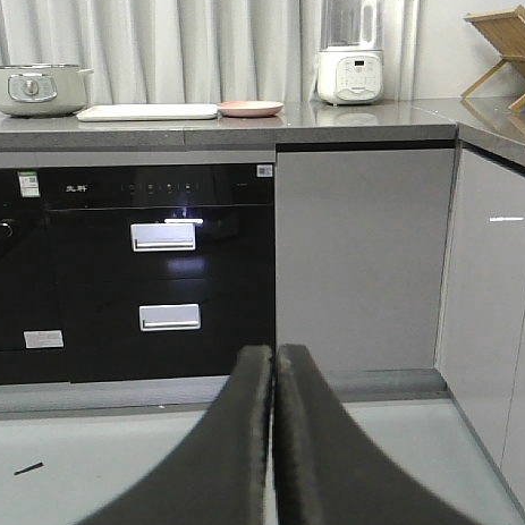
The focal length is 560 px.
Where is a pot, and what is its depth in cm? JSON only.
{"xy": [27, 89], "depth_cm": 152.2}
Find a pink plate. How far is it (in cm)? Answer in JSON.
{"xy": [228, 108], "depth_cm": 161.7}
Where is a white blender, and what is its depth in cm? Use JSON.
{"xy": [349, 57], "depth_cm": 175.4}
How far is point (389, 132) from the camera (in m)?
1.408
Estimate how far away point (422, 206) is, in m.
1.492
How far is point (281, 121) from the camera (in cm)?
148.5
